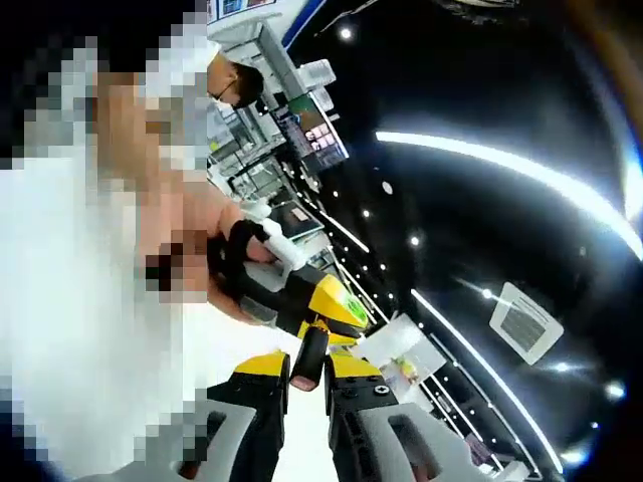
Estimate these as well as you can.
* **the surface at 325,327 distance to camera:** 145 millimetres.
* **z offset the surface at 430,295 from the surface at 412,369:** 873 millimetres.
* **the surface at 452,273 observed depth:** 3086 millimetres.
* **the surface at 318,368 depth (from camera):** 102 millimetres.
